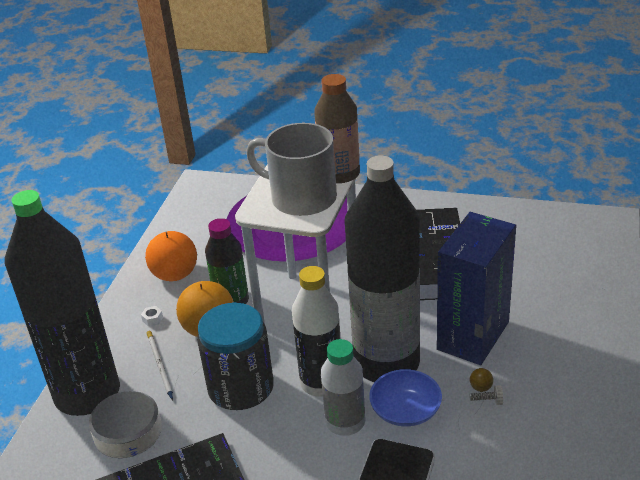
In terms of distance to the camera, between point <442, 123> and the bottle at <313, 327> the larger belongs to point <442, 123>.
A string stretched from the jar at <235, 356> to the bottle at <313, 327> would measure 10.0 centimeters.
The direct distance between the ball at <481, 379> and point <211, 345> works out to 33.8 centimeters.
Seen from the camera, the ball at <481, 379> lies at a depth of 116.6 centimeters.
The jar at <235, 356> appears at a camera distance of 112.6 centimeters.
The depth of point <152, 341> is 128.8 centimeters.
